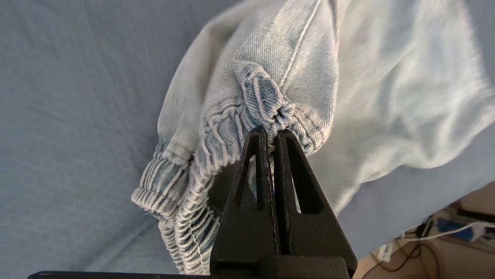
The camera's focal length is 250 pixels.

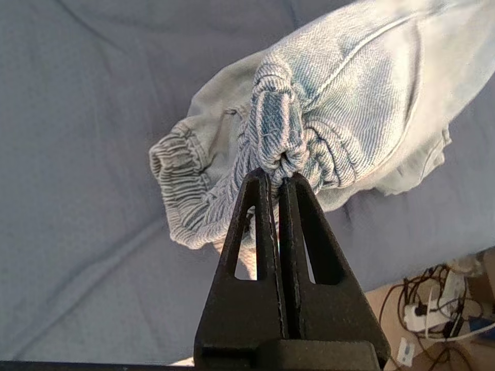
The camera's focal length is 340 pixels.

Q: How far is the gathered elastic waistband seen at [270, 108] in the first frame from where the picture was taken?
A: 0.125 m
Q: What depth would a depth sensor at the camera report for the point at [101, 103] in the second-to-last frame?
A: 0.200 m
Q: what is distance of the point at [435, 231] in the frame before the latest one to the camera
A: 1.075 m
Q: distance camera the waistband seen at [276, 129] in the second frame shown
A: 0.130 m
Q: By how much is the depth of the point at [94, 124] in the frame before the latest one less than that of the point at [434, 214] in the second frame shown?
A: 0.345 m
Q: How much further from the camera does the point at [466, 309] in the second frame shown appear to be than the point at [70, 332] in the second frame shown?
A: 0.966 m
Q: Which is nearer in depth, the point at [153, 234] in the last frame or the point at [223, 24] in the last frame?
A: the point at [153, 234] in the last frame
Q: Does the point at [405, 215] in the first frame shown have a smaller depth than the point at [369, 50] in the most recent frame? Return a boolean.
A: false
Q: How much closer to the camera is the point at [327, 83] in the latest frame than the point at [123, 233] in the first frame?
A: 0.047 m
